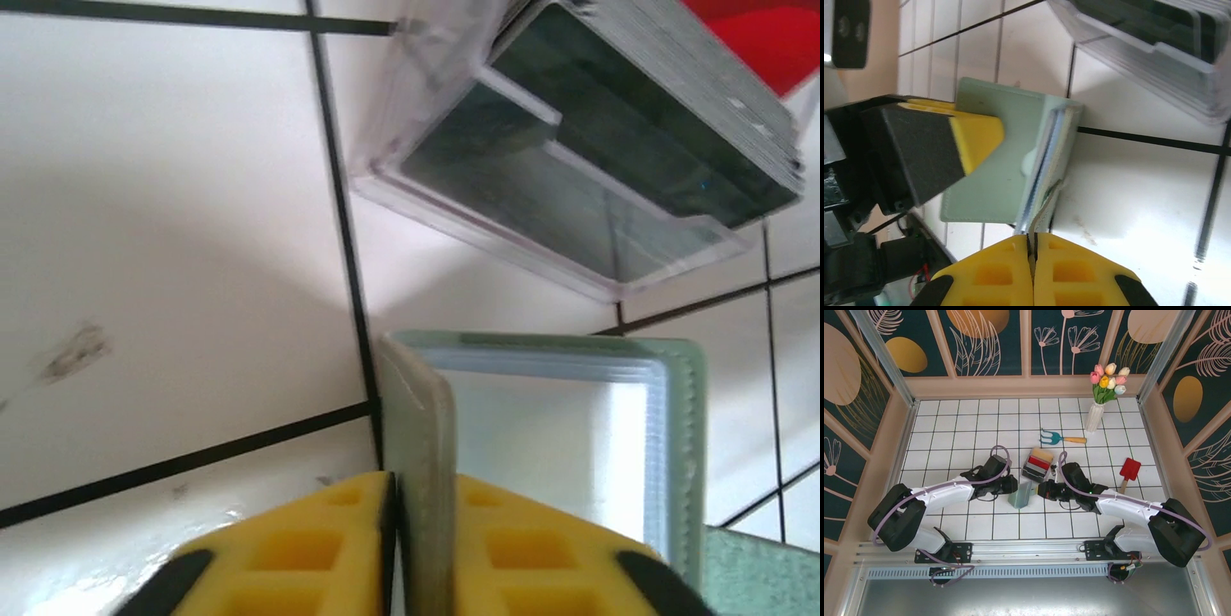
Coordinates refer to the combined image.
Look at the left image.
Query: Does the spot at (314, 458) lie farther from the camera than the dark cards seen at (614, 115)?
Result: yes
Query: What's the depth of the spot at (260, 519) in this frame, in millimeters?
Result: 72 mm, roughly.
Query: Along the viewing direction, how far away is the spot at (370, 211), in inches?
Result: Its depth is about 5.4 in.
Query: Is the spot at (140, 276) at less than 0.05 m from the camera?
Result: no
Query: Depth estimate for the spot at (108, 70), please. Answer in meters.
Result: 0.107 m or so.
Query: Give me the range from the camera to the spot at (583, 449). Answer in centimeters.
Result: About 11.6 cm from the camera.
